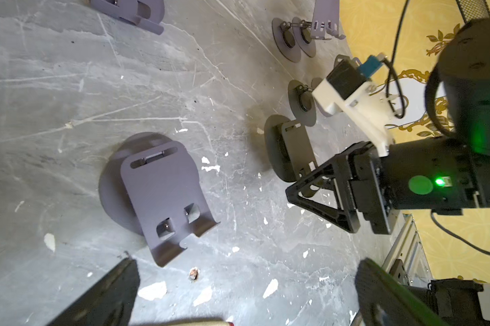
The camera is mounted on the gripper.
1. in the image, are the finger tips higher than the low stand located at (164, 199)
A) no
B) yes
A
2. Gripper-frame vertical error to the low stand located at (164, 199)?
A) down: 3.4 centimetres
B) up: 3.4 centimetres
A
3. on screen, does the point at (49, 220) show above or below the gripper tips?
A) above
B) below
A
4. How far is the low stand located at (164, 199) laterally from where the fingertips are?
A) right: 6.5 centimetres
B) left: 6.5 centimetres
B
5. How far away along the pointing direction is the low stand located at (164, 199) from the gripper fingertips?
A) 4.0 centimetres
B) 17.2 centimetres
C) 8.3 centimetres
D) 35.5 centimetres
C
